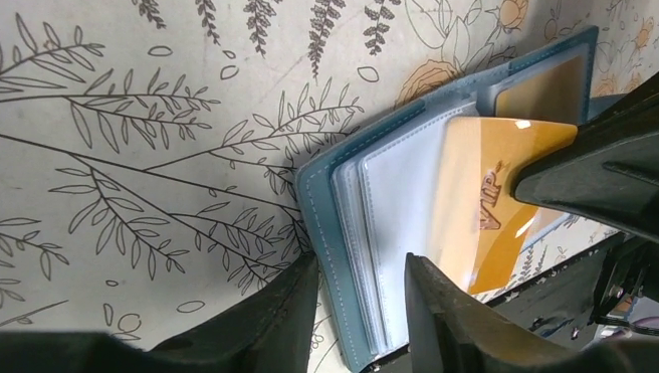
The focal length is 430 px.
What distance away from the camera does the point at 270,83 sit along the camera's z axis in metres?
0.122

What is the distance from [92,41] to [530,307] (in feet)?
0.942

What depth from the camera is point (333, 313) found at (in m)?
0.166

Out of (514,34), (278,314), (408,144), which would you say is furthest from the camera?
(514,34)

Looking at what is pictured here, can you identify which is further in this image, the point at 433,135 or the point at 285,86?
the point at 433,135

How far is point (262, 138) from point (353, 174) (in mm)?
30

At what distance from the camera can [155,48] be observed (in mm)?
103

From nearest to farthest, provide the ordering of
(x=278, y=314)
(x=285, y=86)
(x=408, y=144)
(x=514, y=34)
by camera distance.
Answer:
(x=278, y=314) < (x=285, y=86) < (x=408, y=144) < (x=514, y=34)

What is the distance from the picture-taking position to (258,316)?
0.291 ft

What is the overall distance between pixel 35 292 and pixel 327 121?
0.087 m

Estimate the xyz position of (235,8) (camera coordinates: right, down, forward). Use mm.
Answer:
(-23, -43, 110)

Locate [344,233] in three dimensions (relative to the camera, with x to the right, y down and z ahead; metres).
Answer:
(0.005, 0.016, 0.144)

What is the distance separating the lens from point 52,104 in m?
0.096

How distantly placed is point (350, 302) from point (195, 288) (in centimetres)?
5.7

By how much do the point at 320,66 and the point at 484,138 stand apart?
68mm

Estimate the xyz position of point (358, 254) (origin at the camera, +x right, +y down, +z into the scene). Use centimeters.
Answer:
(1.0, 2.4, 15.1)

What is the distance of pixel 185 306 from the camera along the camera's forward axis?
0.129 meters

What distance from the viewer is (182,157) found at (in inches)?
4.51

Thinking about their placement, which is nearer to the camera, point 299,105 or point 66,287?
point 66,287

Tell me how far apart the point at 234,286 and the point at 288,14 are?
81 millimetres

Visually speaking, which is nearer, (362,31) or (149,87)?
(149,87)

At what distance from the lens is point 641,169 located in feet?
0.510

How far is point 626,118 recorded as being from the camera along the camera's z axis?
0.503 ft
